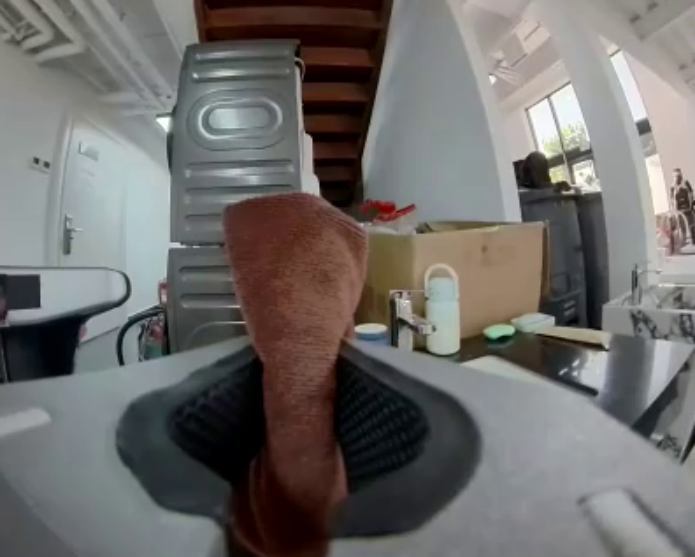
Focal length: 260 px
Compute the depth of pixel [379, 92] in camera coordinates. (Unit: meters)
1.798
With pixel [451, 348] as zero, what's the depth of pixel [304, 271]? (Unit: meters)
-0.585
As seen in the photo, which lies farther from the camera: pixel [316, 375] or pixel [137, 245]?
pixel [137, 245]
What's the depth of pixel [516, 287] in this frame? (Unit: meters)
0.813
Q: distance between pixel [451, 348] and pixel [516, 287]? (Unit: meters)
0.333
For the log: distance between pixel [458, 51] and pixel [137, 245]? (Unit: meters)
3.621
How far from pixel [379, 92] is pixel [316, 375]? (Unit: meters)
2.289
